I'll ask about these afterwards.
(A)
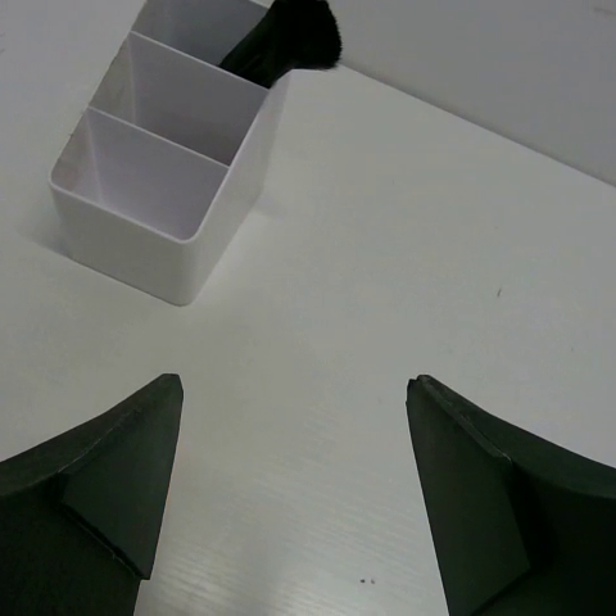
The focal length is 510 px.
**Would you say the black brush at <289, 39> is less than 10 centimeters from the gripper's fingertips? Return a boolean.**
false

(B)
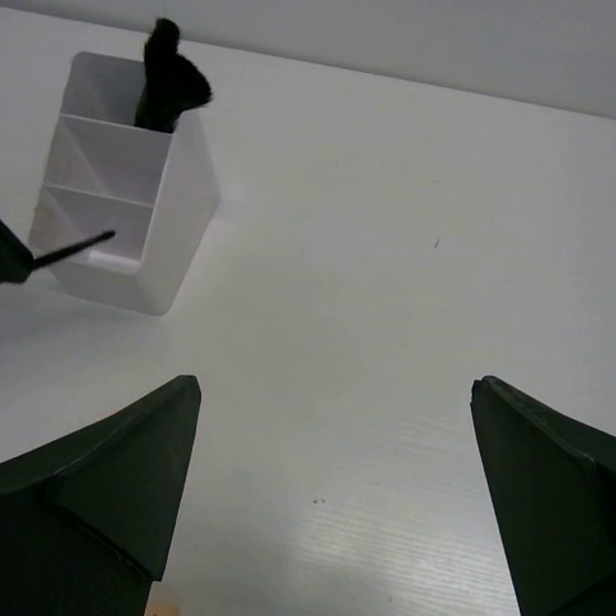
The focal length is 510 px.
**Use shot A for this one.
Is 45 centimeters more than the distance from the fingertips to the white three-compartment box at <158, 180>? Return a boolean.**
true

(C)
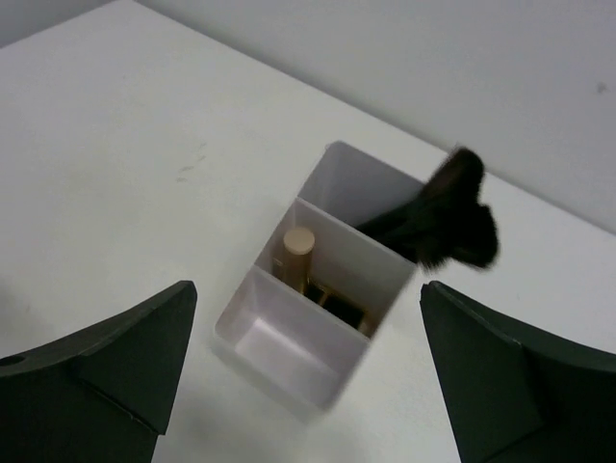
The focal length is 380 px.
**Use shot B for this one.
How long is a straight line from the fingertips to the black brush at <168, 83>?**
28.0 centimeters

